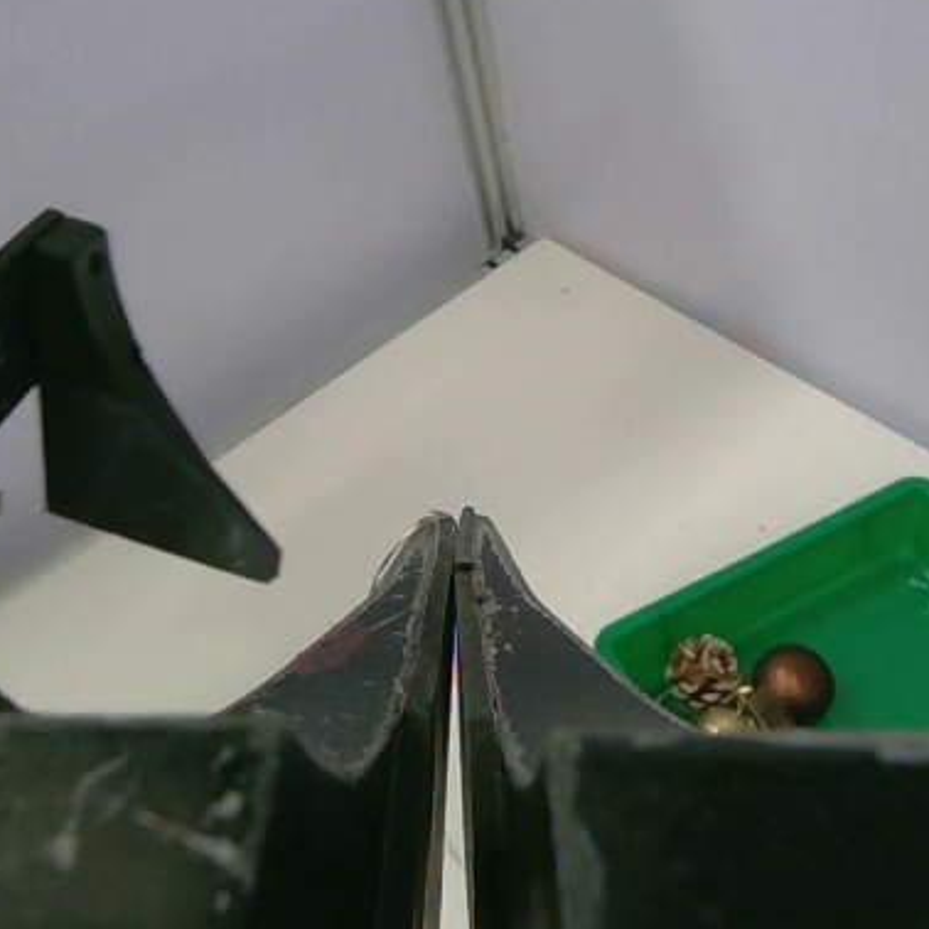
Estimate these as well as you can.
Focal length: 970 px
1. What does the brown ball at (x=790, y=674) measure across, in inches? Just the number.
1.7
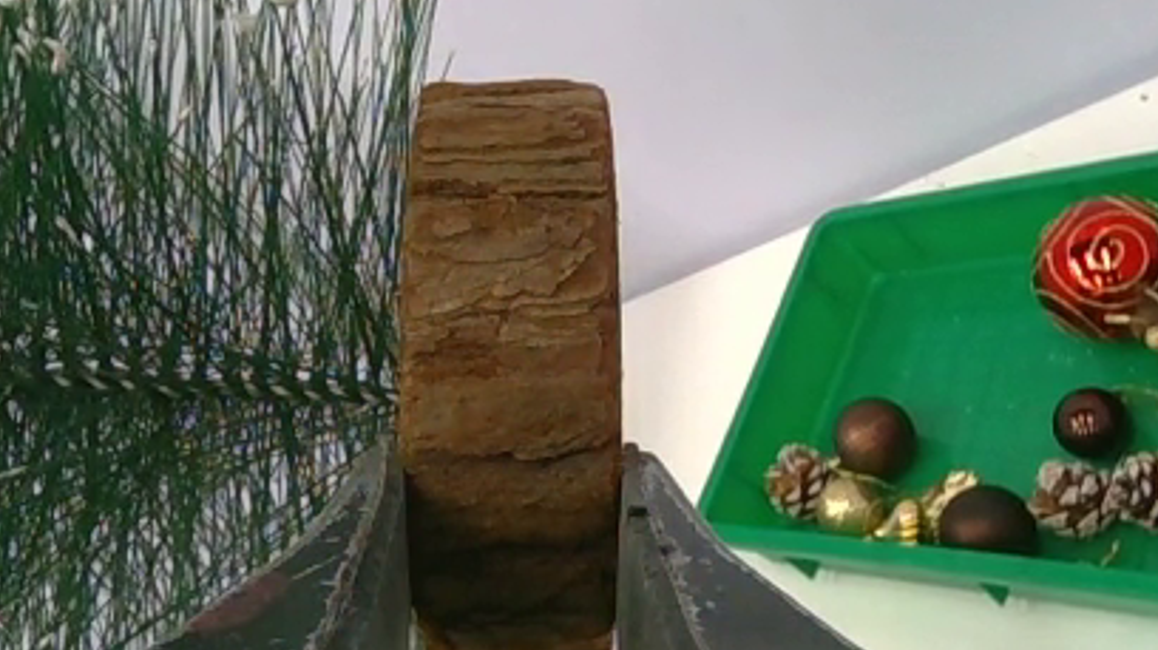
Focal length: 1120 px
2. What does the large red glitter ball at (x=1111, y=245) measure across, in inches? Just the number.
2.4
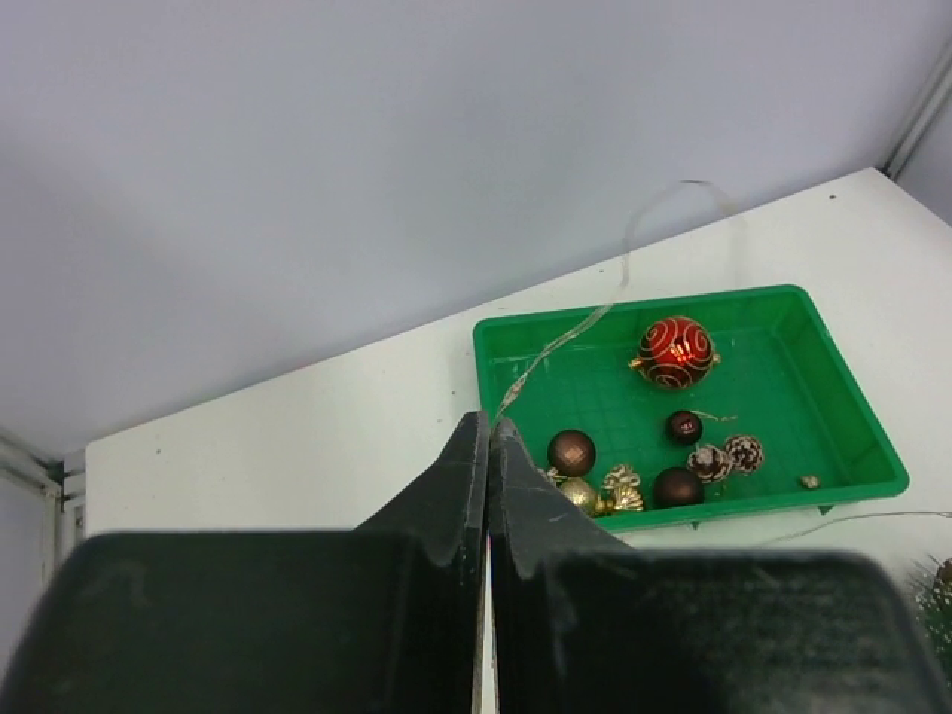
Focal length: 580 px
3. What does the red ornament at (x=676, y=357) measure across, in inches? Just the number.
2.9
